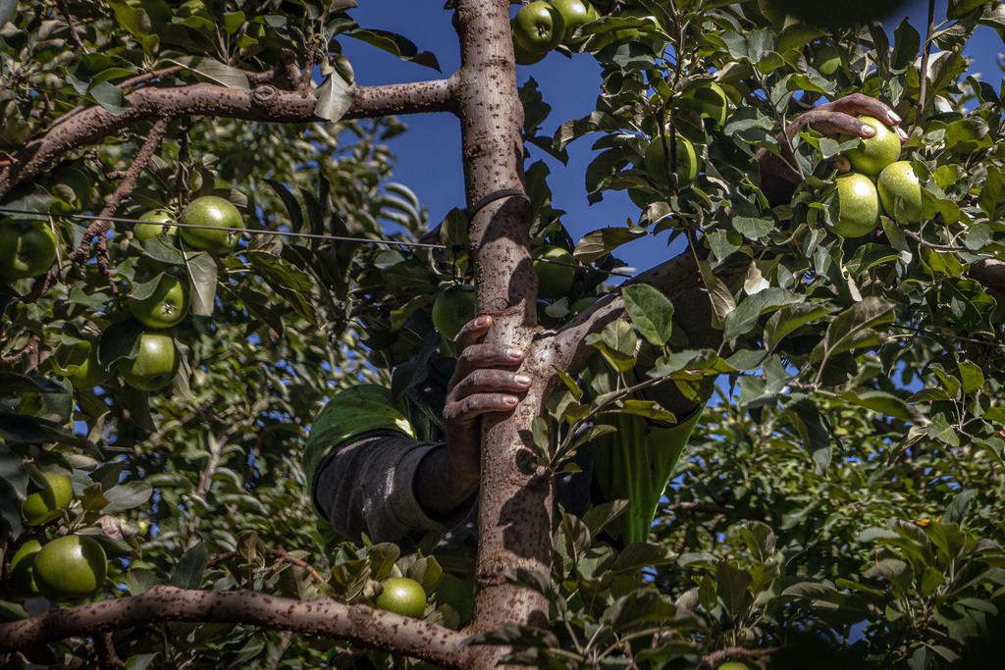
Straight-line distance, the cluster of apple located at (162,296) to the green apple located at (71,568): 0.3 m.
